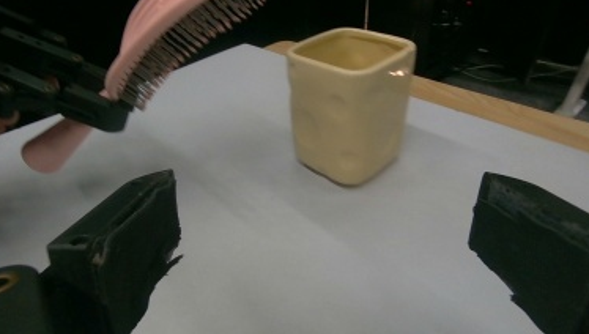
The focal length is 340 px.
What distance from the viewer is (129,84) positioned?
0.22 m

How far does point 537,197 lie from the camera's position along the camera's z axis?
0.07 metres

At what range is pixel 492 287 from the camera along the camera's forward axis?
0.732 ft

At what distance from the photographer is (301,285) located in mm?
234

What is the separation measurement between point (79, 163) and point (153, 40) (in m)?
0.24

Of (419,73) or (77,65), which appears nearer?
(77,65)

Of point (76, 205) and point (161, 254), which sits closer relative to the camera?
point (161, 254)

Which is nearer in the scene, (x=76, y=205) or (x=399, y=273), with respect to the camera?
(x=399, y=273)

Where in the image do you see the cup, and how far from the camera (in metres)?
[351, 103], 0.248 metres

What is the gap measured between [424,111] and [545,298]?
359 mm

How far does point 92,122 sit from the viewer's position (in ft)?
0.74

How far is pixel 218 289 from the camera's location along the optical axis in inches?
9.34

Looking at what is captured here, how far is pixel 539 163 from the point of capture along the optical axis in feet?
1.03

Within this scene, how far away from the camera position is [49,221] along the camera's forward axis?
0.990 feet

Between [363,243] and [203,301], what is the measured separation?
0.12 metres

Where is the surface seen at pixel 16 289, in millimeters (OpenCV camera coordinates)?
(-46, 20, 56)

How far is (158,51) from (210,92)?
0.27 meters

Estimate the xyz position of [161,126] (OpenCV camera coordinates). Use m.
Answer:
(-0.163, -0.049, 0.417)
